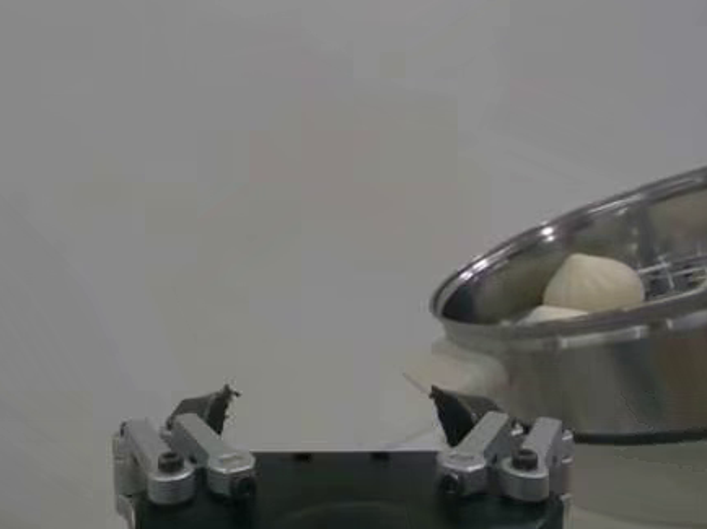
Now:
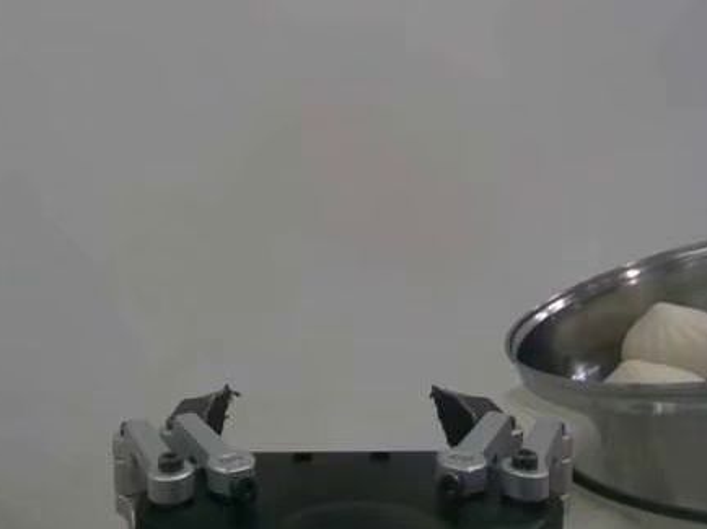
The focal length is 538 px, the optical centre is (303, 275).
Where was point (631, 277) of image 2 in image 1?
[547, 234]
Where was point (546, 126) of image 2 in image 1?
[472, 95]
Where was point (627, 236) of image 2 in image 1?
[553, 198]
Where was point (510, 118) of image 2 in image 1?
[438, 88]
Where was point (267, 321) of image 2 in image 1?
[215, 298]
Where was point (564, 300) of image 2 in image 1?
[487, 259]
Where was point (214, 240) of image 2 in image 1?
[156, 221]
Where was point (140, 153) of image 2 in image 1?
[75, 137]
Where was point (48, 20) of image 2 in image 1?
out of view
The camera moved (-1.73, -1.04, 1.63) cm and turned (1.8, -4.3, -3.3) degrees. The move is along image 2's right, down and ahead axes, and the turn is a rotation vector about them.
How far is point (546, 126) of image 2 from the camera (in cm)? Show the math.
Match in image 1: (472, 95)
Lens distortion: small
With the camera's turn undone = (472, 95) rotated by (-1.8, 4.3, 3.3) degrees = (525, 120)
Disparity in x = 525 − 546 = -21 px
Pixels from centre = 525 − 303 = 222 px
Depth = (focal length × move right − pixels from centre × move ahead) ÷ disparity = (538 × (-1.73) − 222 × 1.63) ÷ (-21) = (-930.74 − 361.86) ÷ (-21) = -1292.6 ÷ (-21) = 61.6 cm
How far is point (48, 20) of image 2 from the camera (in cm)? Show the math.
Match in image 1: out of view, so can't triangulate
Depth ≈ 56.4 cm
